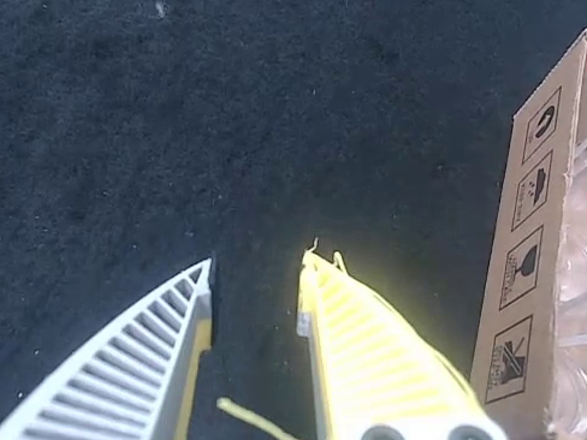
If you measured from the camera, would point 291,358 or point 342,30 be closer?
point 291,358
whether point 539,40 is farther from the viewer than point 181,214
yes
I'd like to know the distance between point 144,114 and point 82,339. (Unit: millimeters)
94 mm
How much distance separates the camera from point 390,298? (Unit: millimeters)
200 mm
